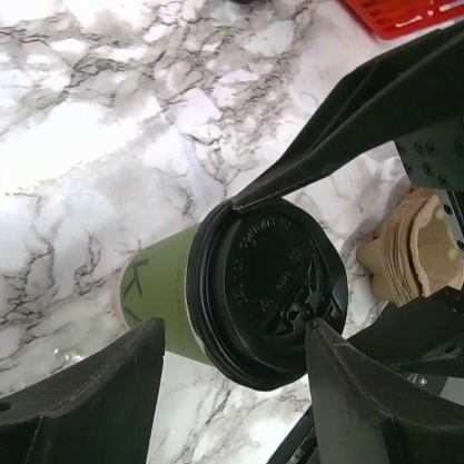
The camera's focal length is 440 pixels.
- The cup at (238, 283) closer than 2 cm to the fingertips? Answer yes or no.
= No
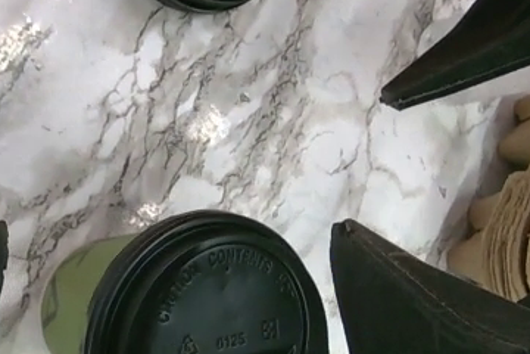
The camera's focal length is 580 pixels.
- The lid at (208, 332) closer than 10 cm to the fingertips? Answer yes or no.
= Yes
